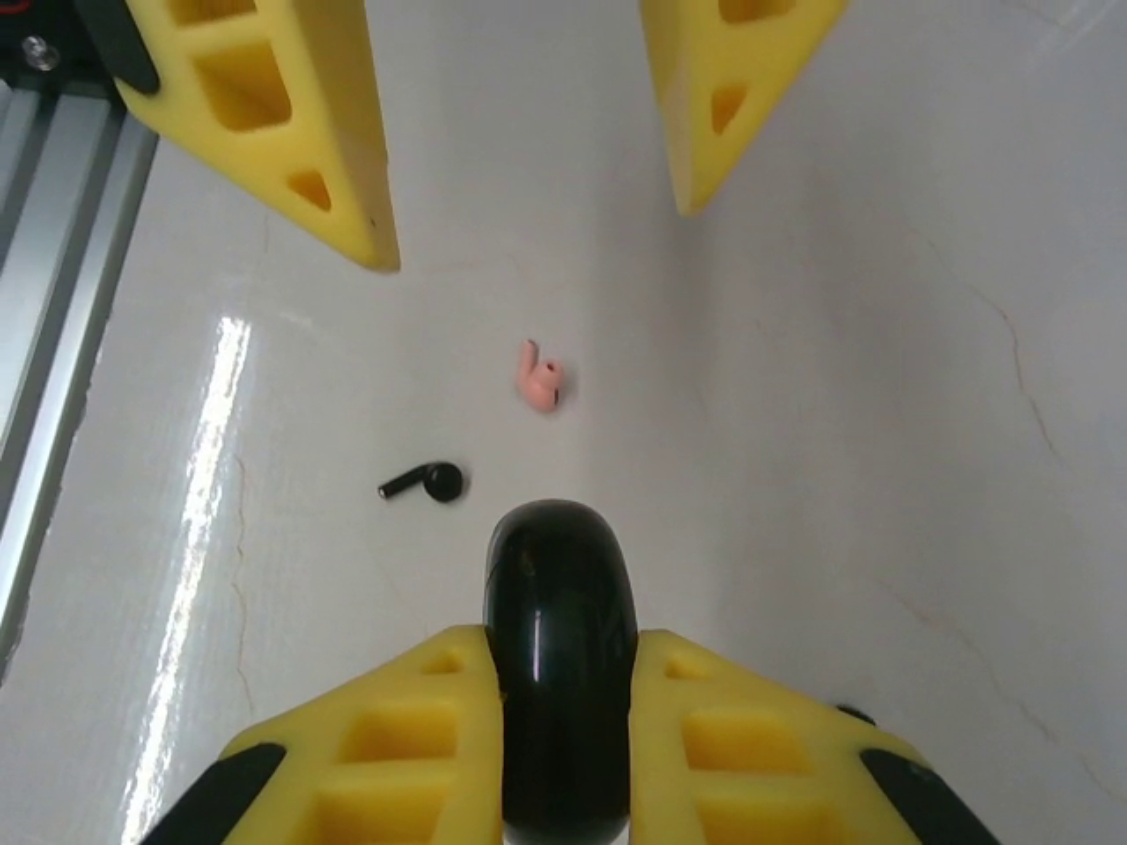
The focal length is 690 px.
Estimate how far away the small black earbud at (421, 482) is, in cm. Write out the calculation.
Real size ≈ 3.0 cm
Edges: (386, 482), (464, 482)
Size in the image = 464 - 386 = 78 px
Distance from the camera = focal length · real size / size in the image = 690 · 3.0 / 78 = 26.5 cm
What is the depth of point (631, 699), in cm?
7.9
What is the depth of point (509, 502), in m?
0.280
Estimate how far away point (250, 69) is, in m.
0.091
